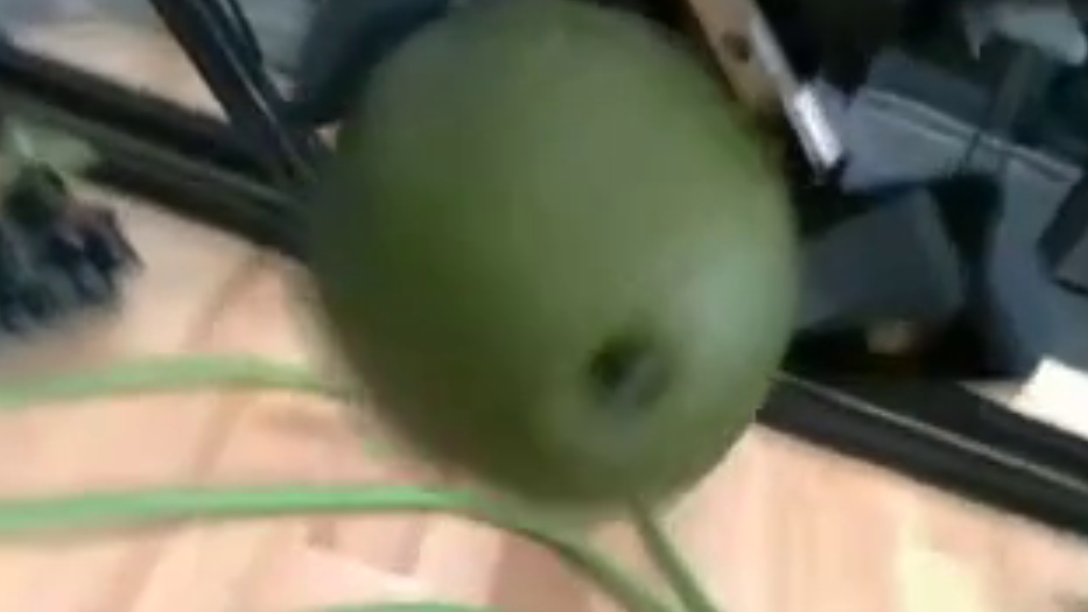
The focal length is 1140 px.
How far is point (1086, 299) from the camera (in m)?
3.07
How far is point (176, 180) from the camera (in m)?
0.56
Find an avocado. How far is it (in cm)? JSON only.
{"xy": [561, 253], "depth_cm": 12.6}
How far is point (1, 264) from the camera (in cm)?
44.1
